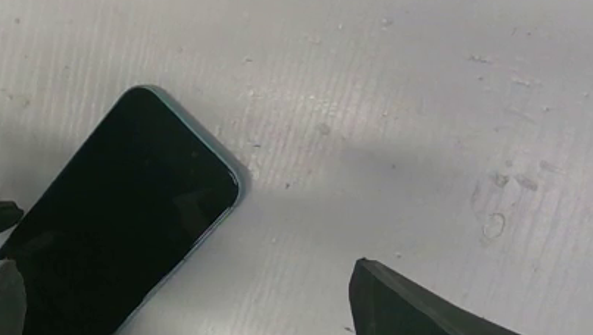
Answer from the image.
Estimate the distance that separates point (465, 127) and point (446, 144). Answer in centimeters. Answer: 1
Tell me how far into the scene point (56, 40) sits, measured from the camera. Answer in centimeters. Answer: 29
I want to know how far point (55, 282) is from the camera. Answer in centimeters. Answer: 29
